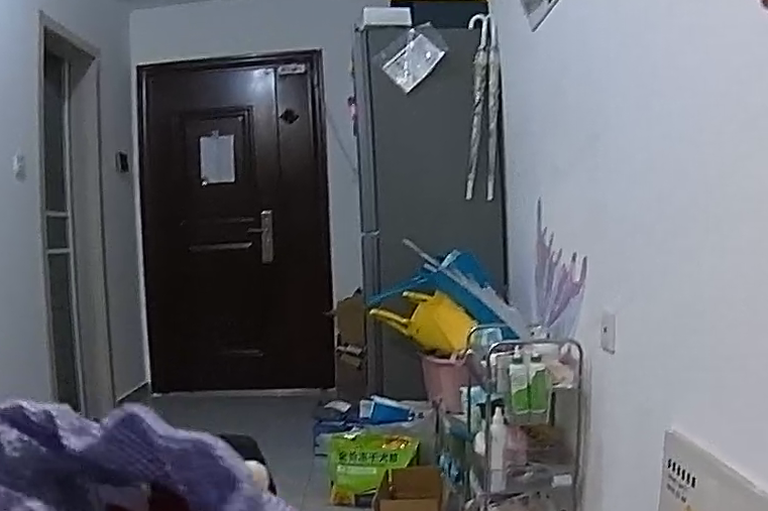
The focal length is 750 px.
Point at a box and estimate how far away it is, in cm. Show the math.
Pixel: (412, 492)
Edges: (375, 495), (445, 495)
Size in the image = 445 − 375 = 70 px
True size ≈ 19.5 cm
Distance = focal length × true size / size in the image = 750 × 19.5 / 70 = 208.9 cm
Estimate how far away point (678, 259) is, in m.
1.184
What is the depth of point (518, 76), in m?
2.329
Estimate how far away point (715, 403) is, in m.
1.047
